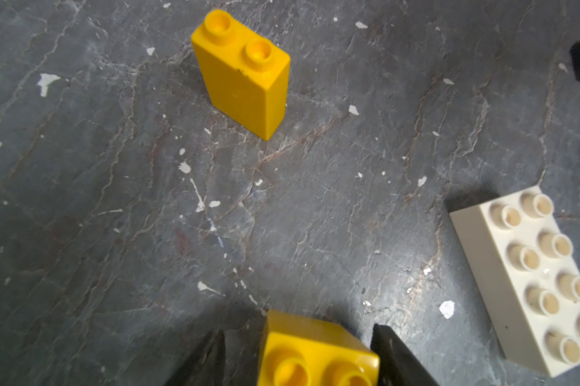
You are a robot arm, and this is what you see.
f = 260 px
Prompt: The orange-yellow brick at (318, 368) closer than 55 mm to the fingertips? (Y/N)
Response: Y

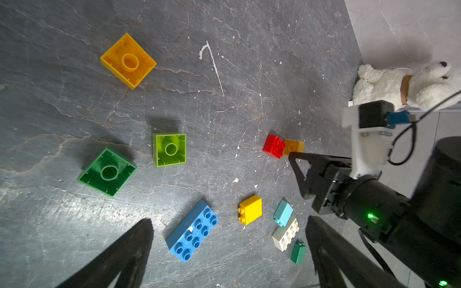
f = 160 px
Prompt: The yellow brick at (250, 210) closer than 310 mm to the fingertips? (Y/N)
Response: Y

